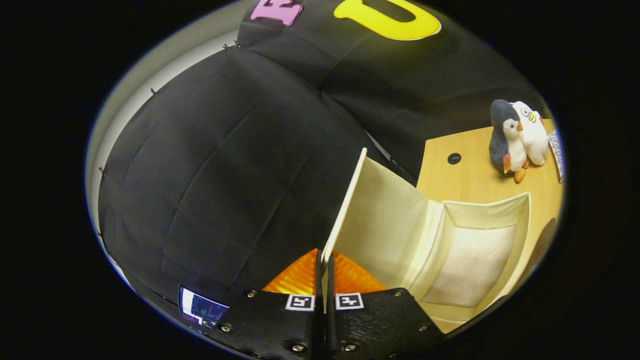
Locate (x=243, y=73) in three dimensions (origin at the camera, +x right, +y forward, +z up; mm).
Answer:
(-406, 542, 644)

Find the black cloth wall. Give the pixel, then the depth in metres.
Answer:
(225, 164), 0.557 metres

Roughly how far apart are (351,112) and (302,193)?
0.565 meters

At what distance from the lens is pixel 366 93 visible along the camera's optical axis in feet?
2.045

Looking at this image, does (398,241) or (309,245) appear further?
(309,245)

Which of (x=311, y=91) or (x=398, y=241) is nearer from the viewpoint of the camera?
(x=398, y=241)

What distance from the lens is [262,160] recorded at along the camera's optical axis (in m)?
0.630

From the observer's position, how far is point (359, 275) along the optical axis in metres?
0.096

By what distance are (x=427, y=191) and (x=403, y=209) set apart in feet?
1.196

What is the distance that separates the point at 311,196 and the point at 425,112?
669 mm

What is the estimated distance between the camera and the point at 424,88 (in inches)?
16.49

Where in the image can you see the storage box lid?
(345, 210)

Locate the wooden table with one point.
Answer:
(464, 144)

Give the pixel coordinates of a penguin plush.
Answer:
(506, 135)

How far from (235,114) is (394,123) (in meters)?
0.745

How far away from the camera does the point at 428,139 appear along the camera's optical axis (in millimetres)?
673

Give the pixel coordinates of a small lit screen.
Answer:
(200,306)

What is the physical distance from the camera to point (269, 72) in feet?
1.958

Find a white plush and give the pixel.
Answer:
(534, 133)

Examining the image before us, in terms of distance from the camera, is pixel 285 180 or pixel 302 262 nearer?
pixel 302 262

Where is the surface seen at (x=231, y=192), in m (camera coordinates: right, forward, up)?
(-0.369, 0.570, -0.028)

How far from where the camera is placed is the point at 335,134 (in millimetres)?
779

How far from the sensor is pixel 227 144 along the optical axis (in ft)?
1.832
